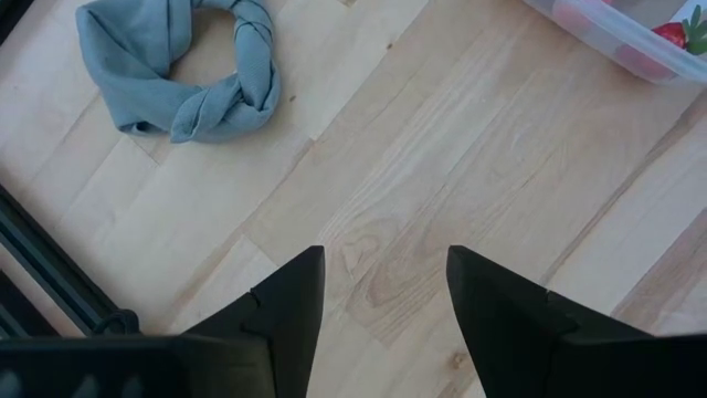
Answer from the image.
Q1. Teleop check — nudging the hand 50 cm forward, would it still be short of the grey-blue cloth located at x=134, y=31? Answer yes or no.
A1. no

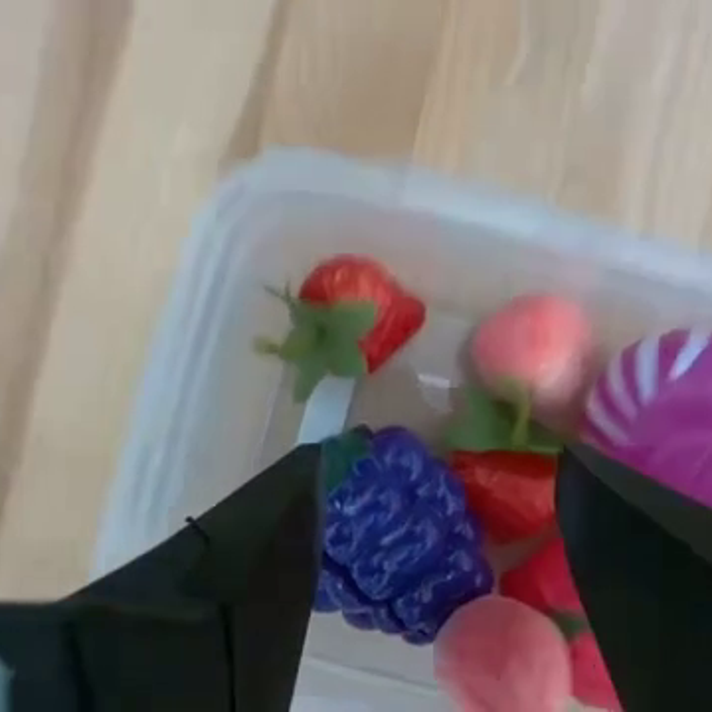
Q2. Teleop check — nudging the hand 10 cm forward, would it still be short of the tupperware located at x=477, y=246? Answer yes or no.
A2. no

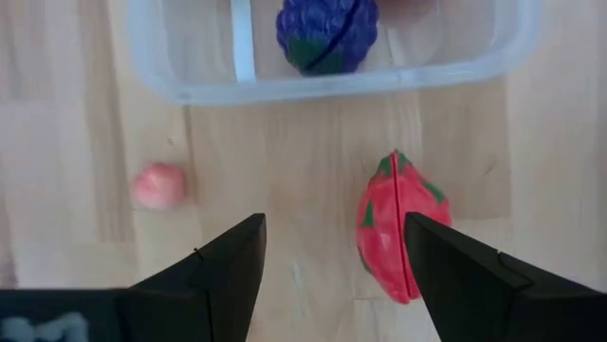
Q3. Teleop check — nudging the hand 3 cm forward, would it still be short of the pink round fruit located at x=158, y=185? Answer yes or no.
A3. yes

